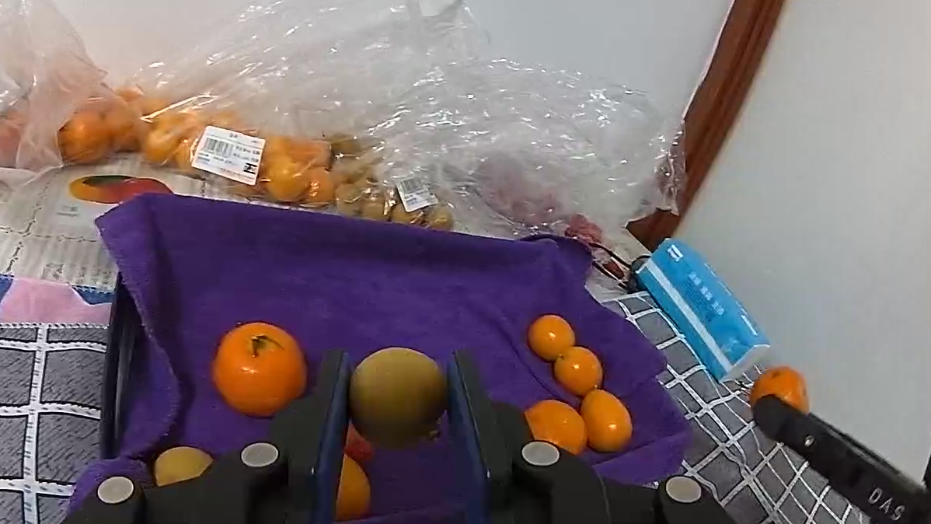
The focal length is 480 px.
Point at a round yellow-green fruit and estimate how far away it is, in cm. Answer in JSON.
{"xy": [399, 396], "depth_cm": 10.5}
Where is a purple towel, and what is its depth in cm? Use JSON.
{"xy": [374, 286], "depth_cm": 32.3}
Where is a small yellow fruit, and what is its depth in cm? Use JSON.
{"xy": [182, 465], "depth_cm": 15.0}
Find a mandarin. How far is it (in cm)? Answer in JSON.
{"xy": [259, 377], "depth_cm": 19.0}
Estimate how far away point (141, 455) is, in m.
0.145
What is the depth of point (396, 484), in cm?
20.1
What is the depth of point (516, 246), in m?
0.381
